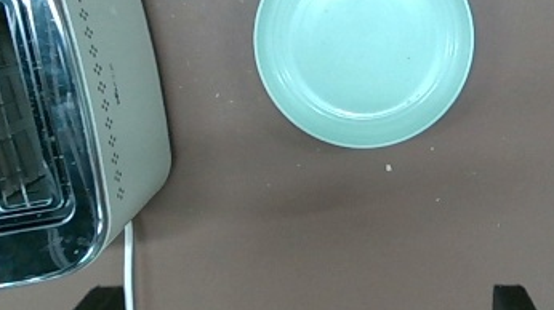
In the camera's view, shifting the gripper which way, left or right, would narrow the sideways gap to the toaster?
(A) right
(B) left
(B) left

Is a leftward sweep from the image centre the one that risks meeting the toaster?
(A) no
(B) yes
(B) yes

